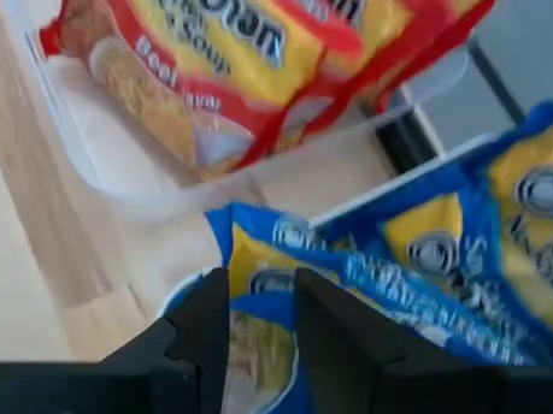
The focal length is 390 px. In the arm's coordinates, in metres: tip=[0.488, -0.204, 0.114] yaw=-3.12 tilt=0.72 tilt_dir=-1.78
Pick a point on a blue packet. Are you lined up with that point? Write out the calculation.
Blue packet: at (258, 271)
Going straight down, the gripper lands at: (239, 297)
Gap right in the image ≈ 0.006 m
Gap up in the image ≈ 0.008 m
Image right, in the arm's axes = (cos(yaw), sin(yaw)) = (cos(-3.12), sin(-3.12)) = (-1.000, -0.022)
Image up, in the arm's axes = (-sin(yaw), cos(yaw)) = (0.022, -1.000)
Move = gap right × image right + gap up × image up = 0.006 × (-1.000, -0.022) + 0.008 × (0.022, -1.000) = (-0.006, -0.008) m
New position = tip + move = (0.488, -0.204) + (-0.006, -0.008) = (0.482, -0.212) m
Length of the move = √((-0.006)² + (-0.008)²) = 0.010 m
Lined up (within 0.02 m)? 0.010 < 0.02, so yes
